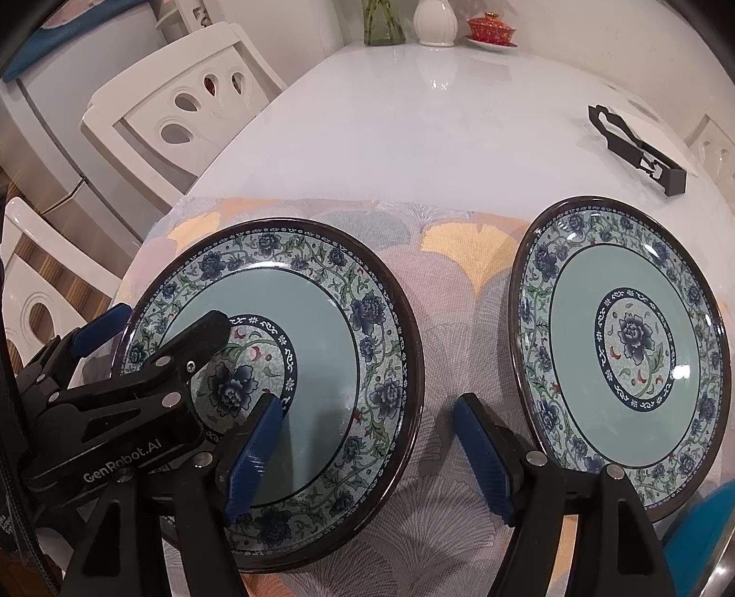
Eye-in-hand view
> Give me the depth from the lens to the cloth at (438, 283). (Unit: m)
about 0.139 m
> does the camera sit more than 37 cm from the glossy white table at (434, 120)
no
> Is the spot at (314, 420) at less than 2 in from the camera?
no
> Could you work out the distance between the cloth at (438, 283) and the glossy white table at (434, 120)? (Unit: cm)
about 18.3 cm
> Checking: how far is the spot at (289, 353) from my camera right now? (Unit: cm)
about 12.8 cm
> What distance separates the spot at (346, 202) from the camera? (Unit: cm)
about 17.6 cm
